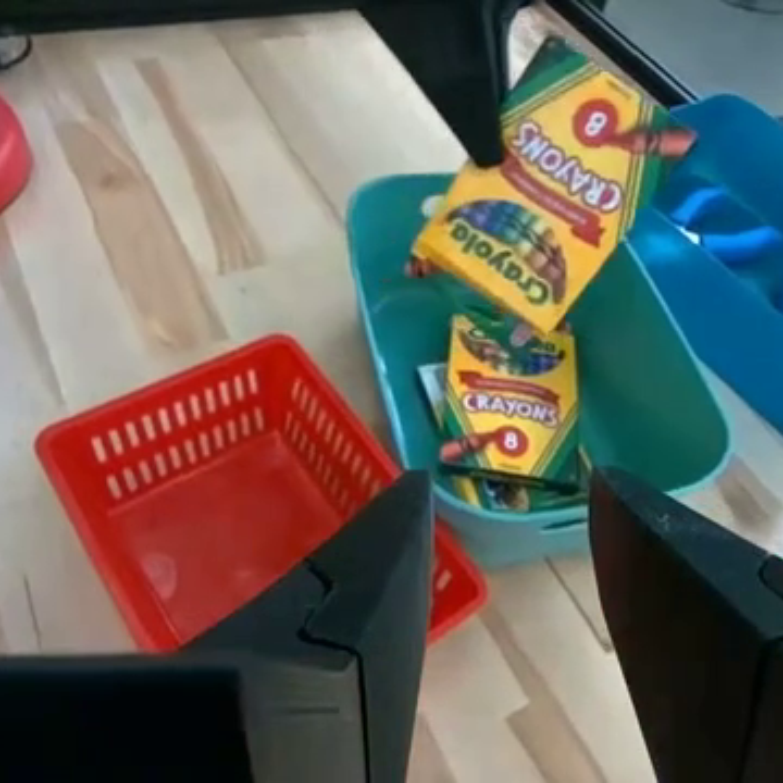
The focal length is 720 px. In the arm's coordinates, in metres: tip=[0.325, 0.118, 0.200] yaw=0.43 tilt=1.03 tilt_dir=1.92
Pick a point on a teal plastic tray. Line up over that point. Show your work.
Teal plastic tray: pixel (651, 414)
Spot straight below the gripper: (407, 773)
Offset right in the picture ≈ 0.116 m
Offset up in the picture ≈ 0.165 m
Picture right, in the arm's axes = (cos(yaw), sin(yaw)) = (cos(0.43), sin(0.43)) = (0.909, 0.417)
Picture up, in the arm's axes = (-sin(yaw), cos(yaw)) = (-0.417, 0.909)
Move = offset right * picture right + offset up * picture up = 0.116 * (0.909, 0.417) + 0.165 * (-0.417, 0.909) = (0.037, 0.198) m
Target = tip + move = (0.325, 0.118) + (0.037, 0.198) = (0.362, 0.316) m
Distance to move = sqrt(0.037^2 + 0.198^2) = 0.201 m
Lined up already (within 0.02 m)? 0.201 >= 0.02, so no
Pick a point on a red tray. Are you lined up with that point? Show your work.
Red tray: pixel (216, 468)
Spot straight below the gripper: (407, 773)
Offset right in the picture ≈ -0.098 m
Offset up in the picture ≈ 0.127 m
Picture right, in the arm's axes = (cos(yaw), sin(yaw)) = (cos(0.43), sin(0.43)) = (0.909, 0.417)
Picture up, in the arm's axes = (-sin(yaw), cos(yaw)) = (-0.417, 0.909)
Move = offset right * picture right + offset up * picture up = -0.098 * (0.909, 0.417) + 0.127 * (-0.417, 0.909) = (-0.142, 0.075) m
Target = tip + move = (0.325, 0.118) + (-0.142, 0.075) = (0.183, 0.193) m
Distance to move = sqrt((-0.142)^2 + 0.075^2) = 0.161 m
Lined up (within 0.02 m)? 0.161 >= 0.02, so no
